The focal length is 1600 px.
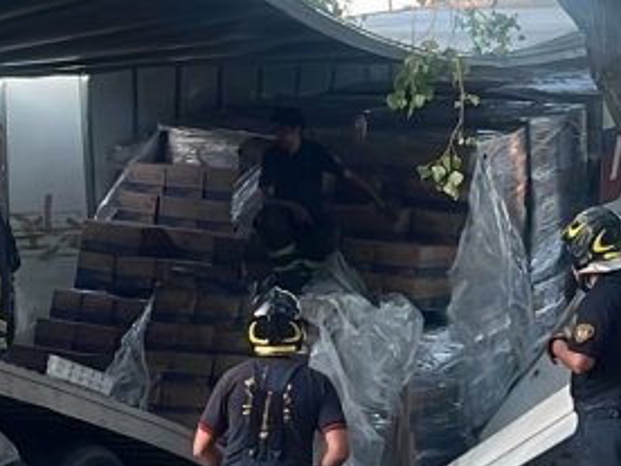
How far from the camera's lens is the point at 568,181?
11.3m

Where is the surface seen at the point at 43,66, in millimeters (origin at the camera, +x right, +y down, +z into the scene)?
(-1981, -1238, 11724)

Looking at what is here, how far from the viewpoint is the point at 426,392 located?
9735 mm

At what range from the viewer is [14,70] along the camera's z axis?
38.1ft

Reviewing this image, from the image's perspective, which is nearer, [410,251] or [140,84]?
[410,251]

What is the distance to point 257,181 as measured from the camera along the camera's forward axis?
35.5ft

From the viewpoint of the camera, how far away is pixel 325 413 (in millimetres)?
6449

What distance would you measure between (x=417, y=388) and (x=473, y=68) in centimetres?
202

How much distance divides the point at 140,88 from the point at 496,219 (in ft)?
11.0

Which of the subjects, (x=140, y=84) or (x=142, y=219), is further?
(x=140, y=84)

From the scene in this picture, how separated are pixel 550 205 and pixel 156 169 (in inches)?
106

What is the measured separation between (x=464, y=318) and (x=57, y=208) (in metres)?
3.60

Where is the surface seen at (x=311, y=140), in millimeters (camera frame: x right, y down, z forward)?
(6, -615, 10657)

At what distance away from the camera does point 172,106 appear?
40.6 feet

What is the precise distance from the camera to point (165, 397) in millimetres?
9531

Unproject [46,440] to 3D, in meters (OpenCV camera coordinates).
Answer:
(-1.28, 1.01, 7.71)

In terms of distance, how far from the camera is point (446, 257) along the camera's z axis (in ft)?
34.3

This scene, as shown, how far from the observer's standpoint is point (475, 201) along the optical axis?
412 inches

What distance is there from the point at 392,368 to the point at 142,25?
2.66 meters

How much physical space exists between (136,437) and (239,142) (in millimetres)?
3671
